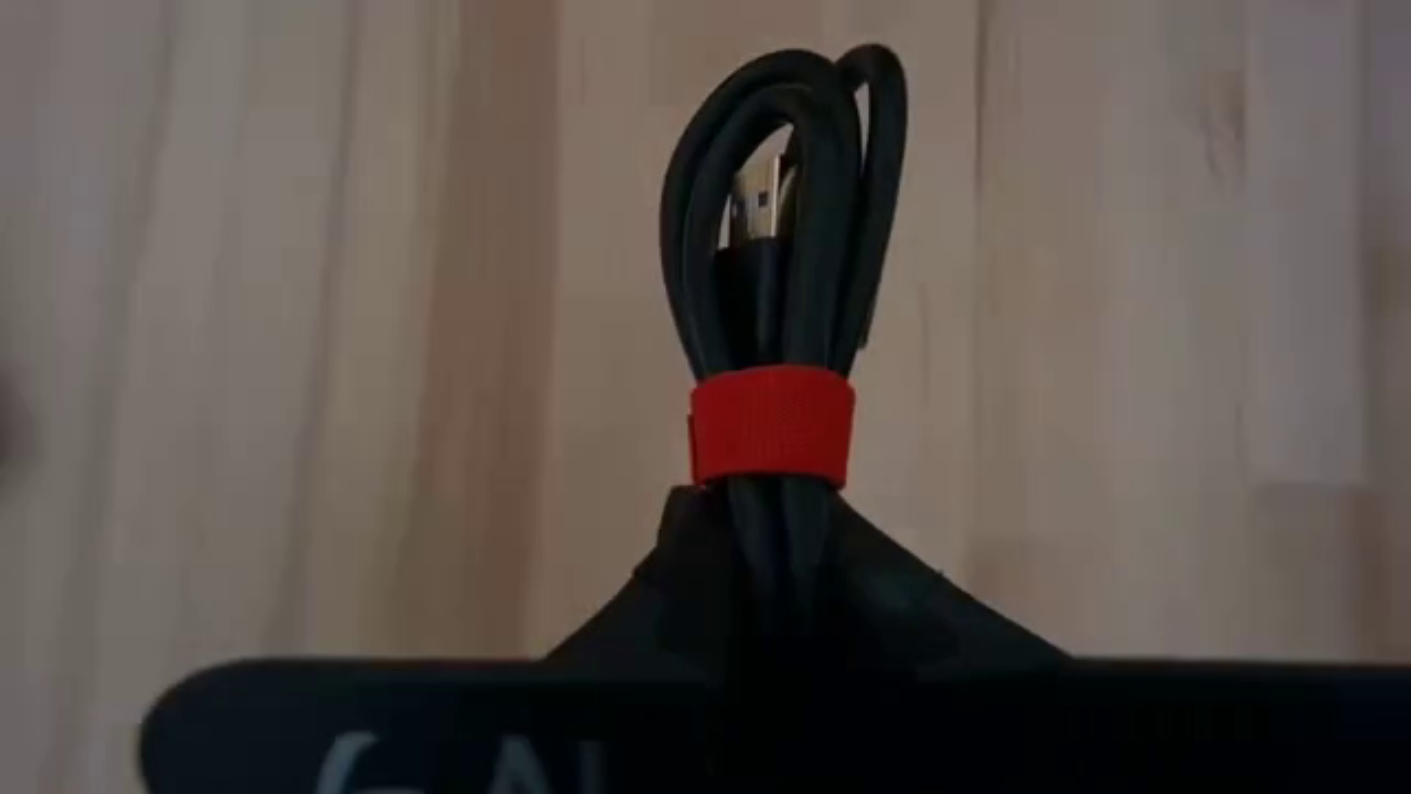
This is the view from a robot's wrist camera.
[INFO] the red strap seen at (774, 426) longest dimension (inches): 0.8
[INFO] width across the red strap seen at (774, 426) (inches): 0.6
[INFO] the red strap seen at (774, 426) depth estimate (inches): 3.5
